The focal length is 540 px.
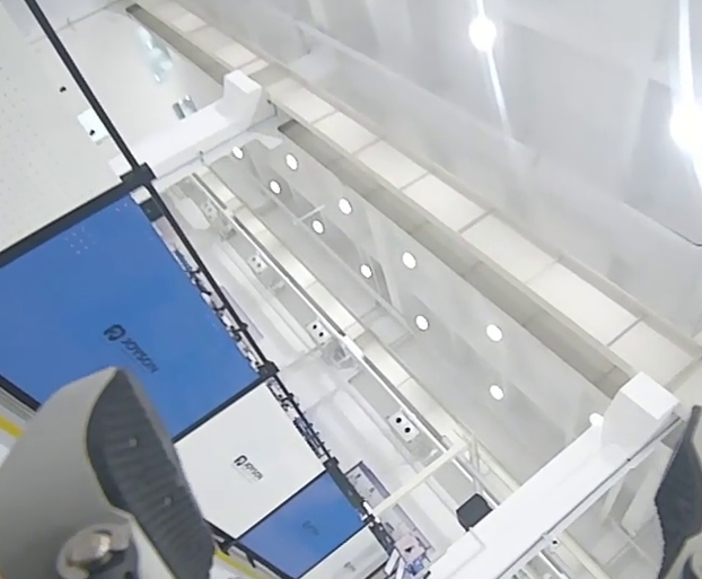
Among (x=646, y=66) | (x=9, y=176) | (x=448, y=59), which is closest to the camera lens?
(x=9, y=176)

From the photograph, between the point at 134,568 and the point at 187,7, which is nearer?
the point at 134,568

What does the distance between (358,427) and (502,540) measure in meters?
2.621

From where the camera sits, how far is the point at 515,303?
22.796 ft

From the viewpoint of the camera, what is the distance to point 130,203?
2513mm

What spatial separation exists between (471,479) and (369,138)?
514.1cm

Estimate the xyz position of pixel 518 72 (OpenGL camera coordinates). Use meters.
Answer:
(1.731, 2.234, -5.795)

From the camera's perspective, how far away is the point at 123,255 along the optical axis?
262.1cm

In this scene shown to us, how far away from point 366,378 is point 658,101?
5.105m

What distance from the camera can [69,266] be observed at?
252.3cm

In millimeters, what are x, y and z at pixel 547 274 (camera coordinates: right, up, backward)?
(2381, 197, -6433)

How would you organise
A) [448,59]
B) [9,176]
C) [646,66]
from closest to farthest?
1. [9,176]
2. [646,66]
3. [448,59]

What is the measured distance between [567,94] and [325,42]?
392.5cm

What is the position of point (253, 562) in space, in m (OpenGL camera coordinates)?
(-0.872, -2.365, -4.492)

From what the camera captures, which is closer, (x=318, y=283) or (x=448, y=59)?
(x=448, y=59)

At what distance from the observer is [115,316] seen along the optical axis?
9.031ft

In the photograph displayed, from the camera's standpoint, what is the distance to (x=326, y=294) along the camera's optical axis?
8.876 m

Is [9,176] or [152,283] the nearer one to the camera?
[9,176]

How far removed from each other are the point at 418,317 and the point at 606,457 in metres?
3.764

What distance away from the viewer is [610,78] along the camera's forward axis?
496.0 centimetres

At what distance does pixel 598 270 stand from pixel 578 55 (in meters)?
2.306

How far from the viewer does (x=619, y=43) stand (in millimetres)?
4676

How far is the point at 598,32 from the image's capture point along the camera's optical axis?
478.3 cm
